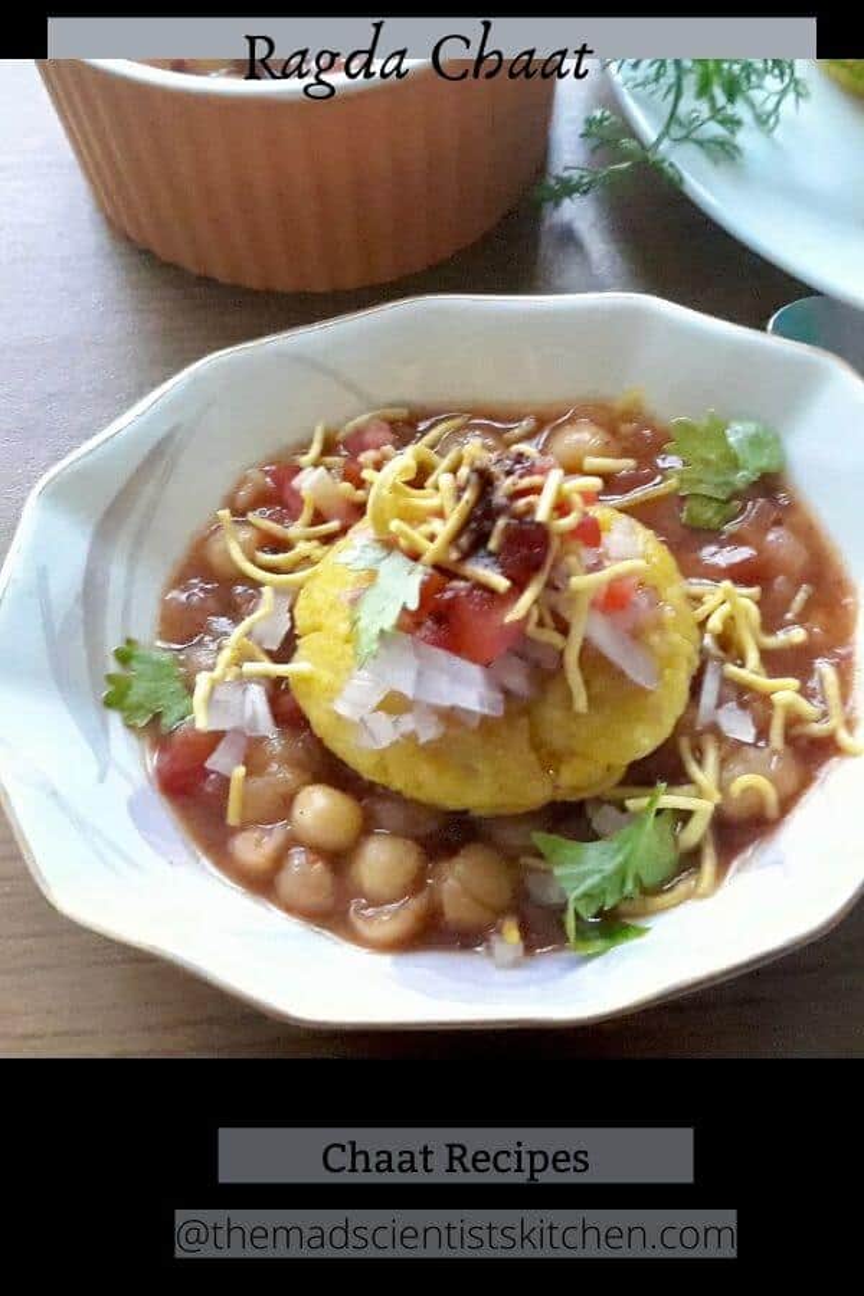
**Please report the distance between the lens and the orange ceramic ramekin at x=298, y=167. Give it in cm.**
31.9 centimetres.

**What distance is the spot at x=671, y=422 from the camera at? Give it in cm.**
Approximately 31.4 centimetres.

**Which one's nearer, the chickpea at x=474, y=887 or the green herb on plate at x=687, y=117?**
The chickpea is closer to the camera.

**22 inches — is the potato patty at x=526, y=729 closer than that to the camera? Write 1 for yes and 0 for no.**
1

